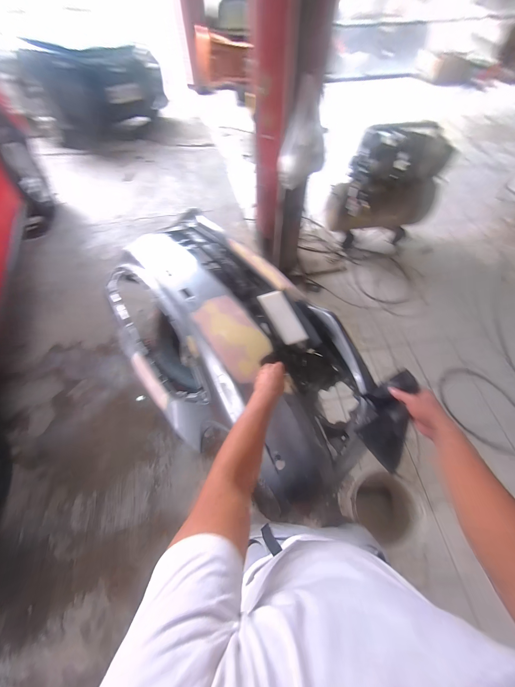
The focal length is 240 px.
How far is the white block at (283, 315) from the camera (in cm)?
75.7
